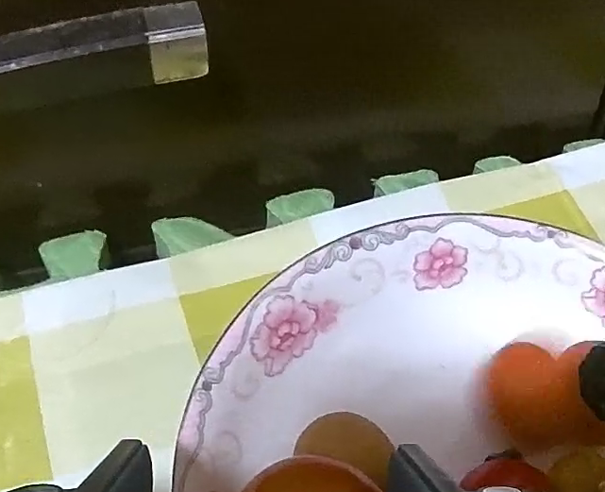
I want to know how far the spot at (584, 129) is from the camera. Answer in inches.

12

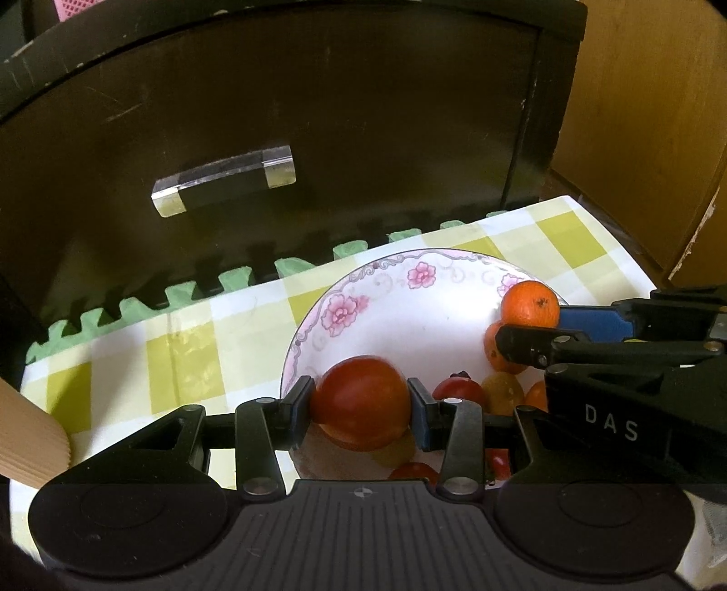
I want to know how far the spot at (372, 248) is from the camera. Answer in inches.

10

